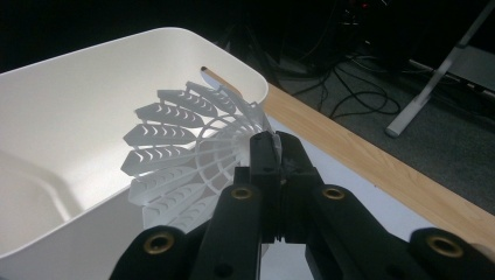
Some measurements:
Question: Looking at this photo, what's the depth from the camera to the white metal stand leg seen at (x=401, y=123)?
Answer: 1.351 metres.

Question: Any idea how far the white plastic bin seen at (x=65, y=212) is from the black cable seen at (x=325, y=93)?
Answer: 1.463 metres.

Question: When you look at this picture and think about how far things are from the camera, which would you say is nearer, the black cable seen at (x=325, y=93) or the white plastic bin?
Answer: The white plastic bin.

